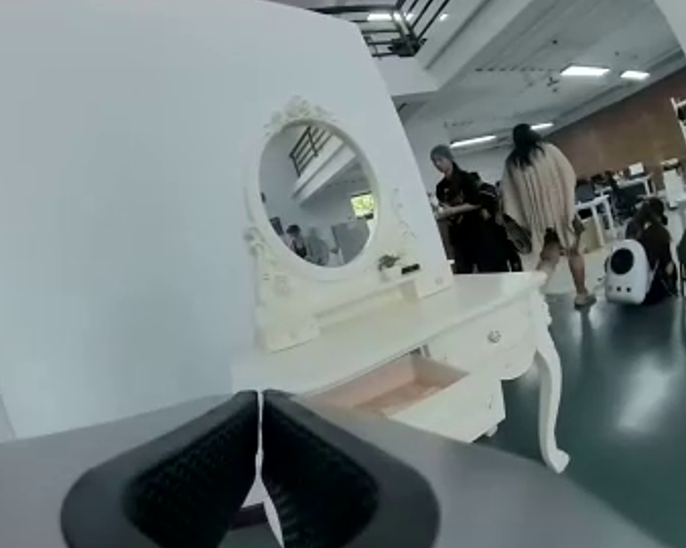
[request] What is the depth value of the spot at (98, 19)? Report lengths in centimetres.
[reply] about 79.8 cm
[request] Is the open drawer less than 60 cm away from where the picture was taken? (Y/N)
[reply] N
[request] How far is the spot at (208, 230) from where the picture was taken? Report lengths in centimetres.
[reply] about 100.0 cm
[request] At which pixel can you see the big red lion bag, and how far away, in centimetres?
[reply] big red lion bag not found
